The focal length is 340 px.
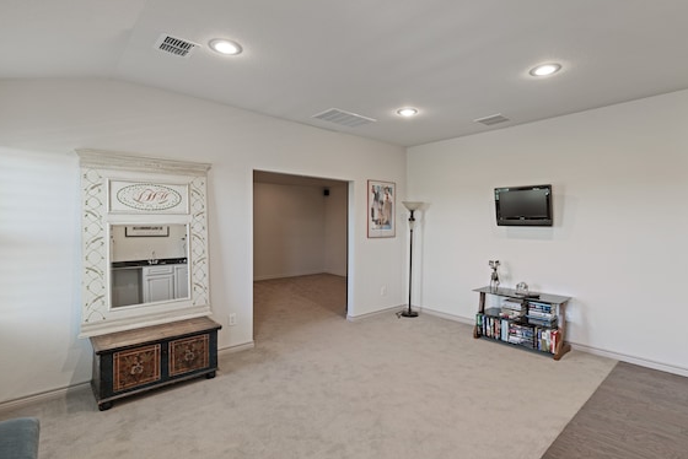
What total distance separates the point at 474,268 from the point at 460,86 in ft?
8.56

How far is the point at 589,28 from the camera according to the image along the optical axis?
2.10 meters

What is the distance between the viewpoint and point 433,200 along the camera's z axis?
528 centimetres

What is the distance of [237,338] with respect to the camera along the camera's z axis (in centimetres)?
388

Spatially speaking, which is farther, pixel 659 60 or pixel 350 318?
pixel 350 318

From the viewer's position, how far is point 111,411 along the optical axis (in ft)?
8.83

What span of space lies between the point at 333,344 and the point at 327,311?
4.96 ft

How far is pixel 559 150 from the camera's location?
12.8ft

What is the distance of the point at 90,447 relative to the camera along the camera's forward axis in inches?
89.5

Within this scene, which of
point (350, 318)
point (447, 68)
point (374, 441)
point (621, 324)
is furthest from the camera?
point (350, 318)

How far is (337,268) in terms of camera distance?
30.8 feet

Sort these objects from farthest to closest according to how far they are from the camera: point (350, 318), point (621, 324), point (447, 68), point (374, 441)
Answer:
point (350, 318), point (621, 324), point (447, 68), point (374, 441)

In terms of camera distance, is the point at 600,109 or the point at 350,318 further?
the point at 350,318

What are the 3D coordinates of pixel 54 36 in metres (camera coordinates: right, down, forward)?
(-1.77, -1.19, 2.22)

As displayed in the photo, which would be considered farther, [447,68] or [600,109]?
[600,109]

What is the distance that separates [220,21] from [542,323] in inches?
161

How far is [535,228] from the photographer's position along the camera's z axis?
4134mm

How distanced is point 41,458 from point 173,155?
246 centimetres

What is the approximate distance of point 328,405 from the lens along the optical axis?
2.72 meters

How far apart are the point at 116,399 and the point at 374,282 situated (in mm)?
3364

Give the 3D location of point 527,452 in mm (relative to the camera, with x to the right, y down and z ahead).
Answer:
(1172, 1421, 2126)

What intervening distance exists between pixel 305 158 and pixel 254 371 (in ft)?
8.27

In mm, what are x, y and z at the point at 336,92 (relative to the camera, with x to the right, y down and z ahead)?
(-71, -1305, 3297)
